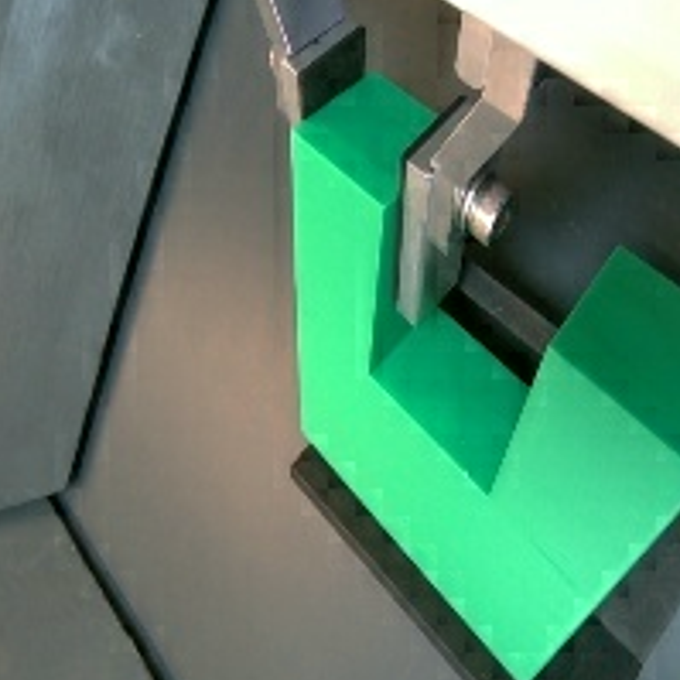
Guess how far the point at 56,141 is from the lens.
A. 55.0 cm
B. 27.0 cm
B. 27.0 cm
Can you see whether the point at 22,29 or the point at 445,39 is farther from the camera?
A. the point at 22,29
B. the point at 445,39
A. the point at 22,29
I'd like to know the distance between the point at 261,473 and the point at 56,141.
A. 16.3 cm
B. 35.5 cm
A. 16.3 cm
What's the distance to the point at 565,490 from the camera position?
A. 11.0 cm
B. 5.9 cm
A. 11.0 cm
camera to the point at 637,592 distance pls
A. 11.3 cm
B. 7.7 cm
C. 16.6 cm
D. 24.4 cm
C. 16.6 cm
